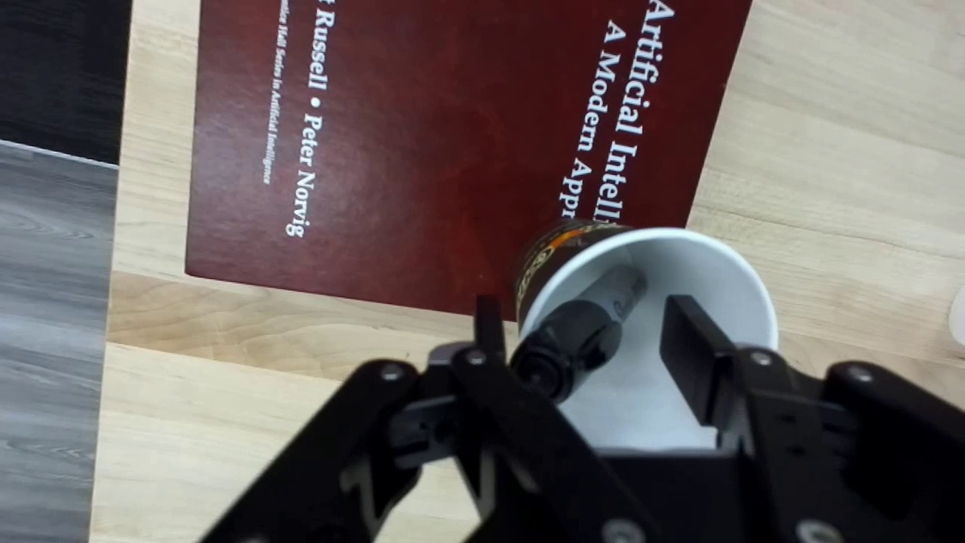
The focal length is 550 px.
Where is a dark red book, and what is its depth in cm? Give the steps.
Pixel: (420, 125)
Endpoints: (193, 158), (703, 158)
Apparent size = 703 - 193 = 510 px
True size ≈ 24.2 cm
Depth = focal length * true size / apparent size = 550 * 24.2 / 510 = 26.1 cm
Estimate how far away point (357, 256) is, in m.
0.27
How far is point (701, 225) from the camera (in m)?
0.32
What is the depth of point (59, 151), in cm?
105.8
